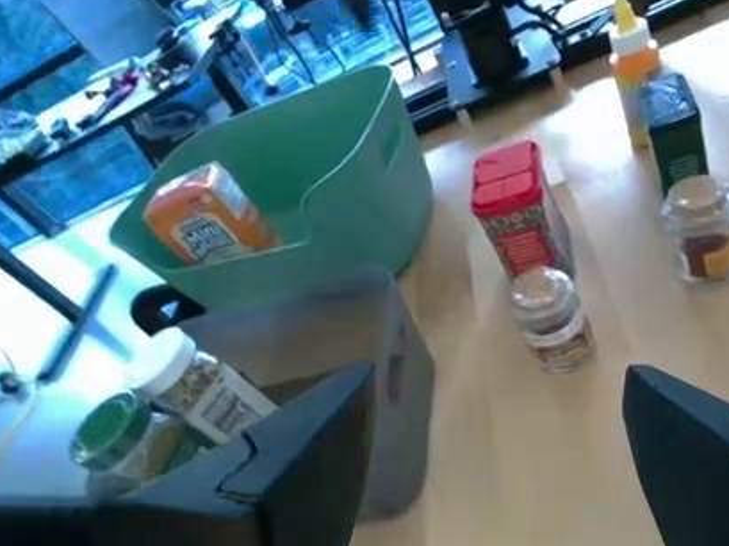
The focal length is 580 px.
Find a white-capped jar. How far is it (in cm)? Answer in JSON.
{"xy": [177, 373], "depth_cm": 34.5}
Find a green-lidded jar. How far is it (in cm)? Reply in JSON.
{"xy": [132, 443], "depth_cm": 32.1}
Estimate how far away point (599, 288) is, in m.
0.39
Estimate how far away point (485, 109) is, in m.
0.64
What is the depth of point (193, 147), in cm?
60.2
